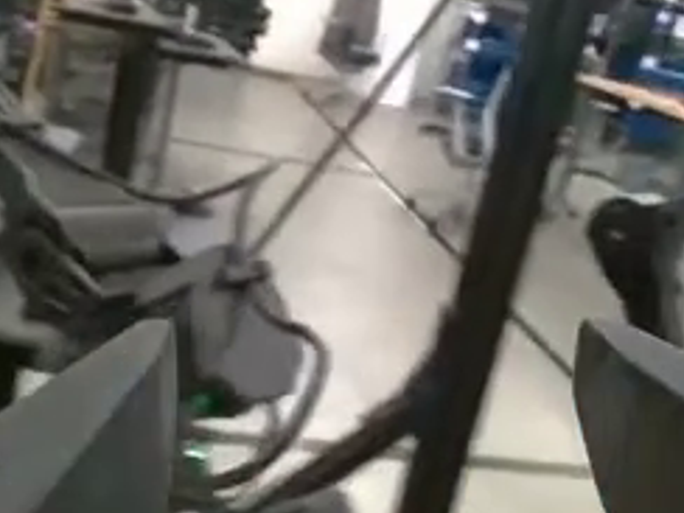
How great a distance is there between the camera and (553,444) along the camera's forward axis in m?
3.278

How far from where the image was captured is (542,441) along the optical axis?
10.771 ft

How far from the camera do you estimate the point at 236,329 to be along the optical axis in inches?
16.78

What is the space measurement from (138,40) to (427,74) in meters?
3.004

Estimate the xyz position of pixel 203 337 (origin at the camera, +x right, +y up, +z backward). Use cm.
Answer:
(-6.3, -3.6, -41.0)

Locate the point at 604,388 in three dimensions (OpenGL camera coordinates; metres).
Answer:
(0.028, -0.014, -0.102)

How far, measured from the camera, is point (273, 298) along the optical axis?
0.451m

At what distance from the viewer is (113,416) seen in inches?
3.16

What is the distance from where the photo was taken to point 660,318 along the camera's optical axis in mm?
736

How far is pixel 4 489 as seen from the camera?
6.6 centimetres

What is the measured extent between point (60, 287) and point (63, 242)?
0.075 ft

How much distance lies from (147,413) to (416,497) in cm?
64.0

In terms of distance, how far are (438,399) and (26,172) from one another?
1.124ft

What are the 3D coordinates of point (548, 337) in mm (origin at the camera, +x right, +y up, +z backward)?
(937, -367, -4275)

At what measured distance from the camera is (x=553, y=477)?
3.037 metres

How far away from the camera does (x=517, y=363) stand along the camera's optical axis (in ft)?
12.878
